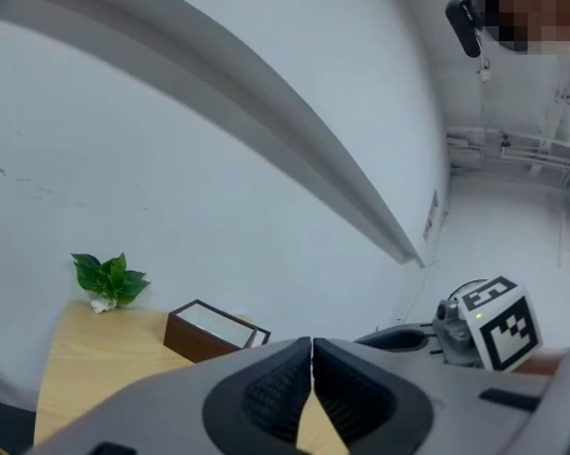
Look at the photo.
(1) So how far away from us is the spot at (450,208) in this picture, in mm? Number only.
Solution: 2258
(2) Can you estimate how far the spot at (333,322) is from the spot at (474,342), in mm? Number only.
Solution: 1224
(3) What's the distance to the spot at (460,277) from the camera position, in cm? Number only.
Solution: 182.5
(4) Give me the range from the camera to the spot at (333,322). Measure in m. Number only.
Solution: 1.171
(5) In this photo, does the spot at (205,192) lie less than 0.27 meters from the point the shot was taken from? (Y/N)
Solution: N
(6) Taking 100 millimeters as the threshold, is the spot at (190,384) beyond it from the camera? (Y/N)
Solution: N
